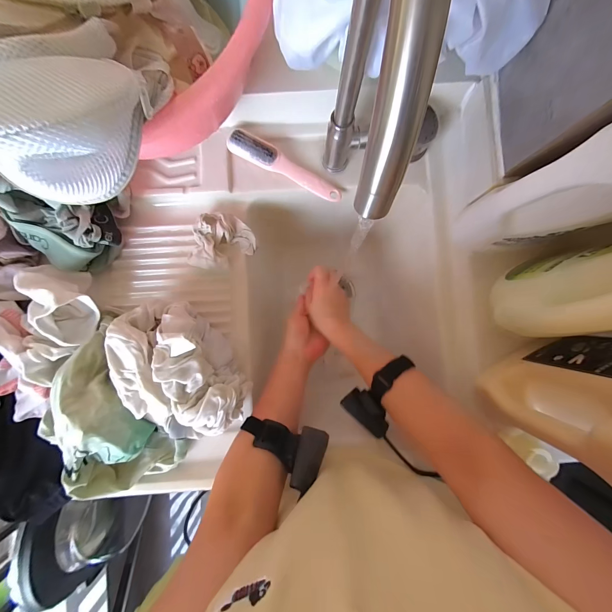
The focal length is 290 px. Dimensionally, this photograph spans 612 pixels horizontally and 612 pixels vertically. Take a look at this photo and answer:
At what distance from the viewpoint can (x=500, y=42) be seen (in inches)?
11.64

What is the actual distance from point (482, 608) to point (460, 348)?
328mm

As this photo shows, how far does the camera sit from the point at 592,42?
10.08 inches

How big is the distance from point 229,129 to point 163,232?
19.0 cm

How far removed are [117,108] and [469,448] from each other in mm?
424

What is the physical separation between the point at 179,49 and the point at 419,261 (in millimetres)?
421

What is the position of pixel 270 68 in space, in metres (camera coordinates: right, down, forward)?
(-0.046, -0.305, 0.370)

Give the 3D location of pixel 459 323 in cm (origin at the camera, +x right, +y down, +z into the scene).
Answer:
(23.9, 2.8, 44.9)

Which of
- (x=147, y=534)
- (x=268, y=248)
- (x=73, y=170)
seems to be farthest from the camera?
(x=147, y=534)

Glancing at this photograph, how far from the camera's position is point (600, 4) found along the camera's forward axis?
248 millimetres

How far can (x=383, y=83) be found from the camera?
4.81 inches

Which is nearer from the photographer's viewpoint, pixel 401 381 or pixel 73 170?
pixel 73 170

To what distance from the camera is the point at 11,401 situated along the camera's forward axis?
0.411m

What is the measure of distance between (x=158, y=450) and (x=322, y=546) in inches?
11.41

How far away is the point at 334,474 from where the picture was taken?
1.118 feet

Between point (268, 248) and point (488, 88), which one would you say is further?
point (268, 248)

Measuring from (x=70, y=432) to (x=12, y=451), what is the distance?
17.0 centimetres

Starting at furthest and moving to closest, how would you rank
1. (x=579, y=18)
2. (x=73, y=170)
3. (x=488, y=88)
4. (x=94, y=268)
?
(x=94, y=268)
(x=488, y=88)
(x=579, y=18)
(x=73, y=170)

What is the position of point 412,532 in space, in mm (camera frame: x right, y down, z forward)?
(90, 191, 243)

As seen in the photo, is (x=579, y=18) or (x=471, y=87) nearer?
(x=579, y=18)

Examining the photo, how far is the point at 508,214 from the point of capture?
326 millimetres

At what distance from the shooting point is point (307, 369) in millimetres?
441

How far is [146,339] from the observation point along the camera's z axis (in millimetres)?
354
